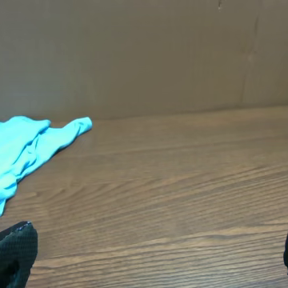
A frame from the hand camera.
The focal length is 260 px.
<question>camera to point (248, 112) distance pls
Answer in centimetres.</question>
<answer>64.1 cm</answer>
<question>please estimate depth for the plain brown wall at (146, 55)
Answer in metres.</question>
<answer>0.555 m</answer>
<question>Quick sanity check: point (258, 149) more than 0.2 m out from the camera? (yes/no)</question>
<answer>Yes</answer>
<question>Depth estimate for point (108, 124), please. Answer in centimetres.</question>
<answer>59.2 cm</answer>
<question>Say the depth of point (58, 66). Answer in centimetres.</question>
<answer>53.9 cm</answer>
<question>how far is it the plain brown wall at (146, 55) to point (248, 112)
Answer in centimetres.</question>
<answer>29.4 cm</answer>
